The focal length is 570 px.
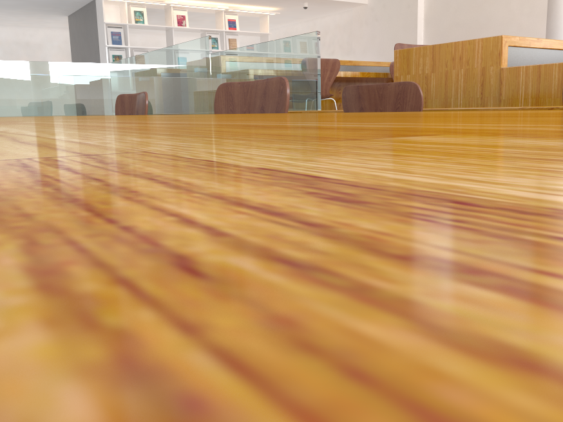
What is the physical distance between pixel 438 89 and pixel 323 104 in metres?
2.63

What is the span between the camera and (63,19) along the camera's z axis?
1062cm

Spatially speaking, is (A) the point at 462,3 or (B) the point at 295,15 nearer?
(A) the point at 462,3

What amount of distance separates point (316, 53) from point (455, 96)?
1.06 m

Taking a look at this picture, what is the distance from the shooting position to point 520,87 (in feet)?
8.89

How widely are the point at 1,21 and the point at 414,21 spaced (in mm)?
7520

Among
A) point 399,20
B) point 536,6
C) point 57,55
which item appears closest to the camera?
point 536,6

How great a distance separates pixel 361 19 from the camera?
9.71m

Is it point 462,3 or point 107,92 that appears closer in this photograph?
point 107,92

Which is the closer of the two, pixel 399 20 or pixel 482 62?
pixel 482 62

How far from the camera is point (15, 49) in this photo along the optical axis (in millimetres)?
11613

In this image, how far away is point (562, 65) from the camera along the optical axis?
2.52 metres

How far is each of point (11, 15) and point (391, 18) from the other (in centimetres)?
658

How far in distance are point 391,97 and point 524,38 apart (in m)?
1.45

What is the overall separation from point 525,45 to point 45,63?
6022mm

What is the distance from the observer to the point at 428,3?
28.2 feet

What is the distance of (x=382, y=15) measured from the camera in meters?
9.27

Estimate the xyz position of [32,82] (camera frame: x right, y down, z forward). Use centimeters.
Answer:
(-117, -61, 272)

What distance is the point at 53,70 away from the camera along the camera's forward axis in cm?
719

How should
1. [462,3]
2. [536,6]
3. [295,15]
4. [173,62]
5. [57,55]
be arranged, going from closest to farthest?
[173,62]
[536,6]
[462,3]
[295,15]
[57,55]

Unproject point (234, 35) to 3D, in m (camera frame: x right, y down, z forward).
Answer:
(-0.81, -3.03, 9.86)

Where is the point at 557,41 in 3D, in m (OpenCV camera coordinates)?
(1.47, -0.90, 3.01)

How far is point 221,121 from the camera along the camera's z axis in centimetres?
26
